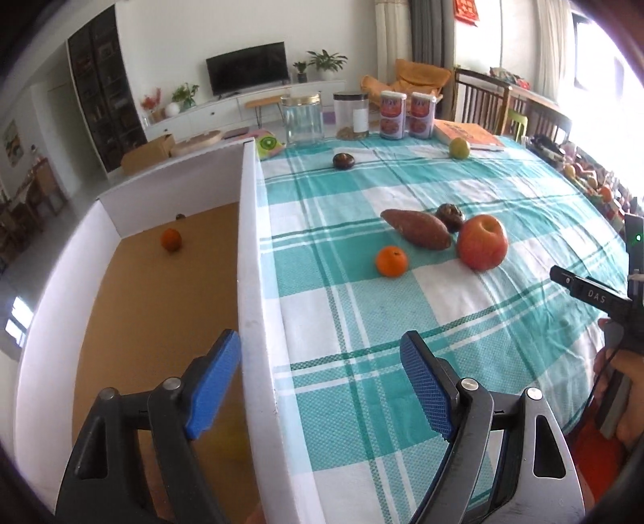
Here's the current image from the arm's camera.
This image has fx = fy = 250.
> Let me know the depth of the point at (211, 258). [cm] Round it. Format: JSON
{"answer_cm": 30}
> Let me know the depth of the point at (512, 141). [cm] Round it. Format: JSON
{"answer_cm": 58}
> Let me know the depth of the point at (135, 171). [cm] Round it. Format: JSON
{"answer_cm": 206}
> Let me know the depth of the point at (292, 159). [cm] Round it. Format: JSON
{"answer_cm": 48}
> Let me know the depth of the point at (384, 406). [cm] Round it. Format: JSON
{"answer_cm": 18}
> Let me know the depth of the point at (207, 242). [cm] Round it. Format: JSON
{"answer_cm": 32}
